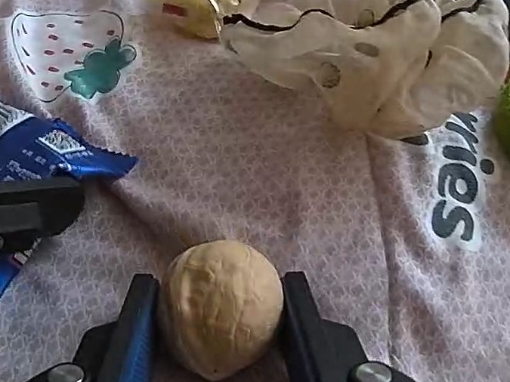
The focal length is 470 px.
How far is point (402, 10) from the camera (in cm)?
13.5
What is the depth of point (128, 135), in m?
0.17
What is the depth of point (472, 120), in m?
0.18
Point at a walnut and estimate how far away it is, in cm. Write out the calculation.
Position in the image: (224, 306)
Edge pixels: (161, 325), (282, 292)
Size in pixels = √((282 - 161)² + (325 - 292)²) = 125 px
Physical size ≈ 2.9 cm
Depth = focal length × physical size / size in pixels = 470 × 2.9 / 125 = 10.9 cm
